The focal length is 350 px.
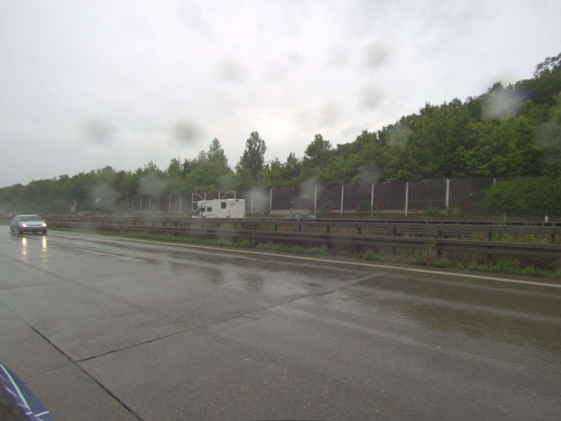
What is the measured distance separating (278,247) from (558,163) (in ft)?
93.0

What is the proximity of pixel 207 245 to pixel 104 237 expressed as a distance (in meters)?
10.3

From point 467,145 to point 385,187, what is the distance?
8853 millimetres

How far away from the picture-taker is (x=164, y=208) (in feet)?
229

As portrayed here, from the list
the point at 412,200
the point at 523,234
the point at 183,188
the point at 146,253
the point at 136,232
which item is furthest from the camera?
the point at 183,188

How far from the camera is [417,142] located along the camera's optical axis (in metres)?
36.8

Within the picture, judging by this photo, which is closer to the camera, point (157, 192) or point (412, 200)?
point (412, 200)

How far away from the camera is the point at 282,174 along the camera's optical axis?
53.2 m

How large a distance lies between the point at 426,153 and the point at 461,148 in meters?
3.16

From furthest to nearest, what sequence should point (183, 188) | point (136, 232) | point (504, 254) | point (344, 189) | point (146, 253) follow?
point (183, 188)
point (344, 189)
point (136, 232)
point (146, 253)
point (504, 254)

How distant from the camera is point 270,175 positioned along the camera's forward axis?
55334 millimetres

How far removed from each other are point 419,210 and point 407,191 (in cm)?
233

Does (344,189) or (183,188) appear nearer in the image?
(344,189)

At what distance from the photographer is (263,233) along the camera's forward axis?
14.5 m

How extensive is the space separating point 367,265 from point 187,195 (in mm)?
57033

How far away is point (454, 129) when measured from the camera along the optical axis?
114ft

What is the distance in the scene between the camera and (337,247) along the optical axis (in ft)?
40.4

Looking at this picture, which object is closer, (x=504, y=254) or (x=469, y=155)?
(x=504, y=254)

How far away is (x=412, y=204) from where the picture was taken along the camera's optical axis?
35543 mm

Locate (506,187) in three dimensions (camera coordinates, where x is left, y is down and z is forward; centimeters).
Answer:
(-1956, -197, 2973)

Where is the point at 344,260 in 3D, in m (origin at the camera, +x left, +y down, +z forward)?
(-1.90, 1.44, 10.31)

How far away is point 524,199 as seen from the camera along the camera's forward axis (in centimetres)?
2839

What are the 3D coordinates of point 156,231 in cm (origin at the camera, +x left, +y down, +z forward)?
(725, 120, 2079)
